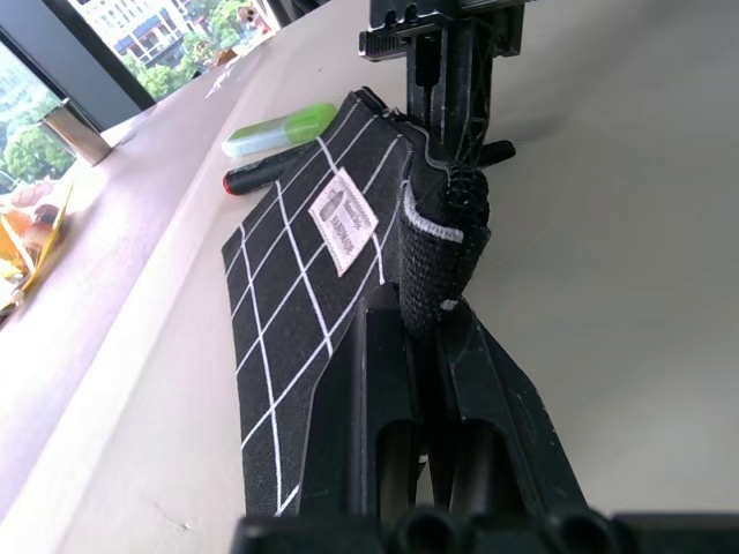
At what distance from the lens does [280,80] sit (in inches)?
17.86

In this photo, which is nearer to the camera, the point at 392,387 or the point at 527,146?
the point at 392,387

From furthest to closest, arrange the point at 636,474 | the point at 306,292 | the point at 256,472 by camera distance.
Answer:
the point at 306,292
the point at 256,472
the point at 636,474

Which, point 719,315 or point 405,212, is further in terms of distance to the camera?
point 719,315

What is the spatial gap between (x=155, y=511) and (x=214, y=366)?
0.065 metres

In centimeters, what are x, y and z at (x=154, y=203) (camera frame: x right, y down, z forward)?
(-18.8, -6.7, 40.1)

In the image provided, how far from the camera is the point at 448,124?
168 millimetres

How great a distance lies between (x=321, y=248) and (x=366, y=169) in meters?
0.036

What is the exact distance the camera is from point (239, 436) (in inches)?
7.19

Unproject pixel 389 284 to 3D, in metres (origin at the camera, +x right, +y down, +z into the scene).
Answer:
(0.004, 0.001, 0.085)

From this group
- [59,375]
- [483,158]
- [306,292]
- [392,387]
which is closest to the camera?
[392,387]

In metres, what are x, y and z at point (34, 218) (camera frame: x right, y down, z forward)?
(-0.347, -0.064, 0.472)

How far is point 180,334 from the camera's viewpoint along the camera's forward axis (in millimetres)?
249

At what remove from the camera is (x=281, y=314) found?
7.28 inches

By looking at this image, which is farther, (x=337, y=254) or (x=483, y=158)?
(x=483, y=158)

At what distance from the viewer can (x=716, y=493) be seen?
9.8cm

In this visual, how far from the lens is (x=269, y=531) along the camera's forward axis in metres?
0.051

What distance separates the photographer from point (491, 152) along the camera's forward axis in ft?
0.688

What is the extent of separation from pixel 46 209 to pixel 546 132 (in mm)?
513

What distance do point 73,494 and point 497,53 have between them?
26.5 centimetres

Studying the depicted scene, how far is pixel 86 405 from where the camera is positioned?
0.822 ft

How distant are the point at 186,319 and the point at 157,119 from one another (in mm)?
465

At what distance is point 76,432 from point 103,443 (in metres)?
0.030
